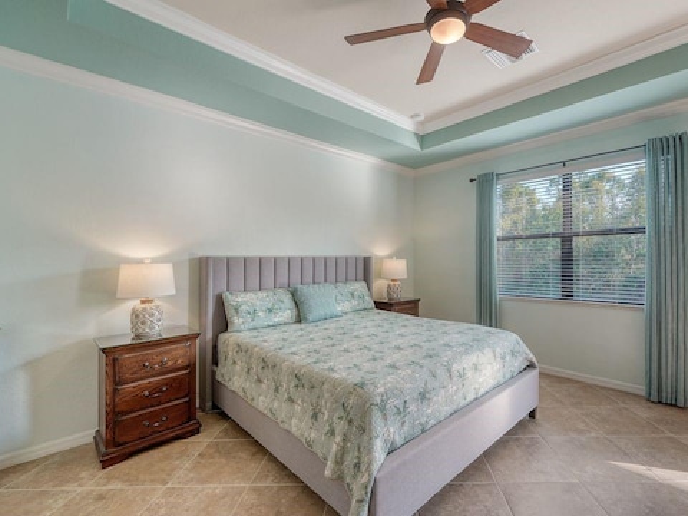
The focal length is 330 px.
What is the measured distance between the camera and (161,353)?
2552mm

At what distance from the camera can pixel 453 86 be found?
3.13m

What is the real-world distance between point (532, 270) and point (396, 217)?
6.61 feet

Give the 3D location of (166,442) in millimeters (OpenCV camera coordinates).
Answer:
(-1260, 1341, 2574)

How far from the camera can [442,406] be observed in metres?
1.86

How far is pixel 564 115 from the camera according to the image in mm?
2997

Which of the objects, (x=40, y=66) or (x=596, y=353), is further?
(x=596, y=353)

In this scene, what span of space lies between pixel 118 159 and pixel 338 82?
1.96m

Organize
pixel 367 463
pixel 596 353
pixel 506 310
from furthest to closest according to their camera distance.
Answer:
pixel 506 310 > pixel 596 353 > pixel 367 463

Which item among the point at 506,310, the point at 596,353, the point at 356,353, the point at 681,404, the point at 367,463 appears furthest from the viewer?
the point at 506,310

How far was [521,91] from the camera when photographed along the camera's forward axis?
10.1ft

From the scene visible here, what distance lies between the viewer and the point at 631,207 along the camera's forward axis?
3.03 m

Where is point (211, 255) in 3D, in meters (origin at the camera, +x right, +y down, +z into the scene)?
(-1.20, -0.02, 3.24)

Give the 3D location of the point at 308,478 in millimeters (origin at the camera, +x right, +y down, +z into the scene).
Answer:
(-175, 1209, 1854)

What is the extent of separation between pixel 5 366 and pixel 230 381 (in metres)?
1.37

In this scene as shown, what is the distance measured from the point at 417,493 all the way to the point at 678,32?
139 inches

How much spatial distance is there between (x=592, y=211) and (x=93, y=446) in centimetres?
491

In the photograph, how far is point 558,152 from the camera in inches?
139

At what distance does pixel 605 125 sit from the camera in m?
3.13

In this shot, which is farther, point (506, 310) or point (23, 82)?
point (506, 310)

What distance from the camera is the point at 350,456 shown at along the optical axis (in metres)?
1.55

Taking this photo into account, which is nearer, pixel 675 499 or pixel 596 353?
pixel 675 499

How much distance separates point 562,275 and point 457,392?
2.49m
